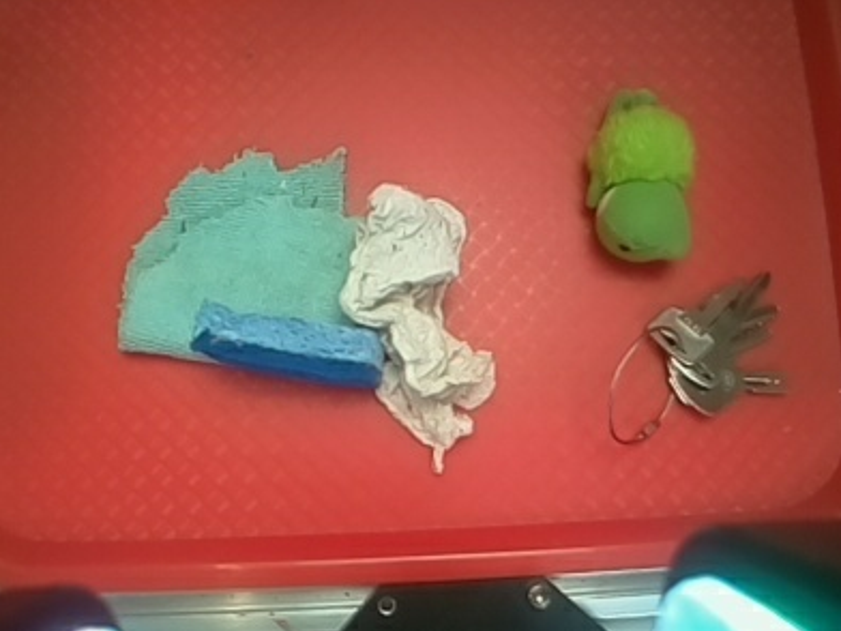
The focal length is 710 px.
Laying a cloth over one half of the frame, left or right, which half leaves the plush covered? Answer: right
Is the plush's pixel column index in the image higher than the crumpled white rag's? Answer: yes
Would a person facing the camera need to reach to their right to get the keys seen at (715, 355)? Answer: no
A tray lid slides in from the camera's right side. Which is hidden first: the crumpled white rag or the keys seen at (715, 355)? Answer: the keys
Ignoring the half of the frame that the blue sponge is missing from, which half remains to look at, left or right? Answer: left
